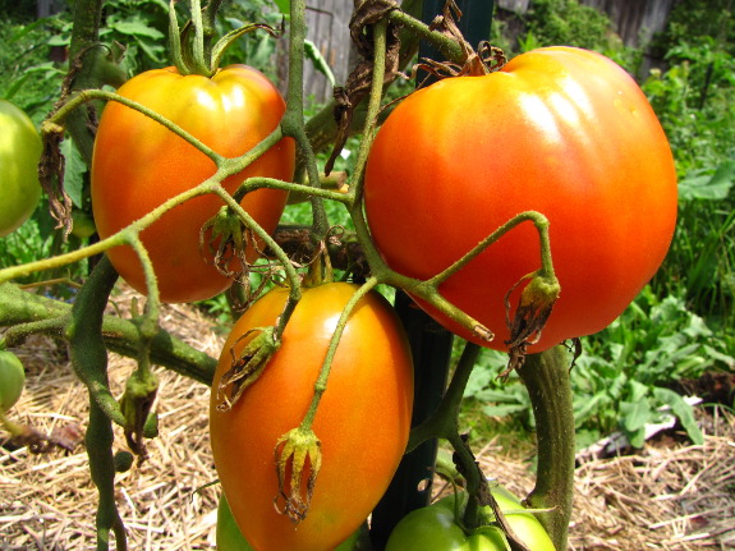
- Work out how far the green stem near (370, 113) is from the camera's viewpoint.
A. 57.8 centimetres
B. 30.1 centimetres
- B
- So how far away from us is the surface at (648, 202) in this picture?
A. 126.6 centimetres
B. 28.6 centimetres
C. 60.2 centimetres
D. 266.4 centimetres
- B
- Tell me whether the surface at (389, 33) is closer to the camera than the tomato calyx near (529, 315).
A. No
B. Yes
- A
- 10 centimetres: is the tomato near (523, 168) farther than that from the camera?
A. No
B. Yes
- B
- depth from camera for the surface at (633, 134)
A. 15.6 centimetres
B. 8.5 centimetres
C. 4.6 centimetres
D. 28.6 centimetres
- D
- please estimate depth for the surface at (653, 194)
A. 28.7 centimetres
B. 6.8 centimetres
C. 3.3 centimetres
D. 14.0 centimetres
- A
